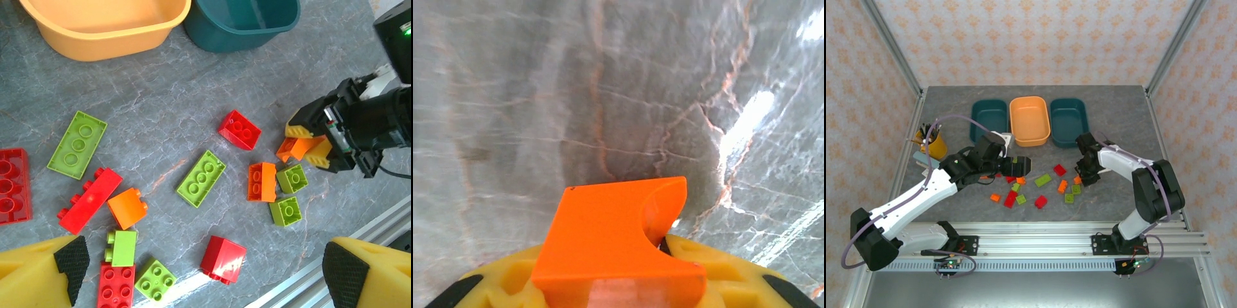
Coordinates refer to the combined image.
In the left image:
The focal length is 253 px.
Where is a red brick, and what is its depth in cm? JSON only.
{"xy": [223, 258], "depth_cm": 26.8}
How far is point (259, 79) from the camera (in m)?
0.377
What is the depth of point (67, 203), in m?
0.246
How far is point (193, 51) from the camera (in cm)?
33.9
